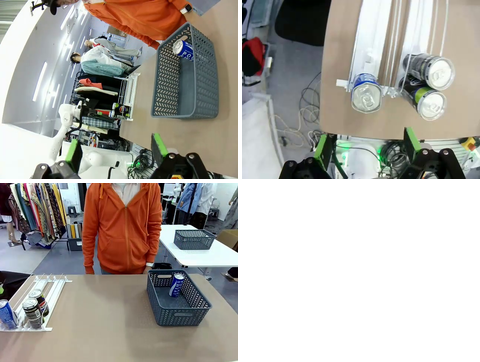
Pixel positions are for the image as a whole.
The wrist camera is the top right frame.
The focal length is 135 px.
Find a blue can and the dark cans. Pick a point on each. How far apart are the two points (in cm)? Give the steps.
Blue can: at (366, 96), depth ≈ 20.9 cm
Dark cans: at (430, 104), depth ≈ 21.2 cm
Offset across the image ≈ 11.2 cm
Depth offset = 21.2 - 20.9 = 0.3 cm
Distance = √(offset across the image² + depth offset²) = √(11.2² + 0.3²) = 11.2 cm
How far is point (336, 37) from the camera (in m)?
0.32
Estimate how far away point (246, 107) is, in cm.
113.3
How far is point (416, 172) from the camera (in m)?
0.08
